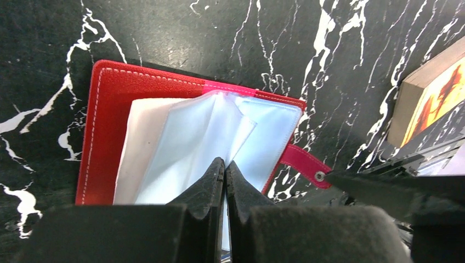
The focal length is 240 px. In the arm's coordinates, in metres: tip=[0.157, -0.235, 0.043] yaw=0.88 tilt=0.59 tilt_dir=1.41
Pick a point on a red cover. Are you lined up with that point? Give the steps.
Red cover: at (123, 82)
Going straight down, the gripper lands at: (214, 149)
Gap right in the image ~ -0.044 m
Gap up in the image ~ 0.052 m
Image right, in the arm's axes = (cos(yaw), sin(yaw)) = (cos(0.88), sin(0.88)) = (0.637, 0.771)
Image up, in the arm's axes = (-sin(yaw), cos(yaw)) = (-0.771, 0.637)
Move = gap right * image right + gap up * image up = -0.044 * (0.637, 0.771) + 0.052 * (-0.771, 0.637) = (-0.068, -0.001) m
Goal = tip + move = (0.157, -0.235) + (-0.068, -0.001) = (0.089, -0.236) m
Length of the move = sqrt((-0.068)**2 + (-0.001)**2) = 0.068 m
Lined up (within 0.02 m)? 0.068 >= 0.02, so no
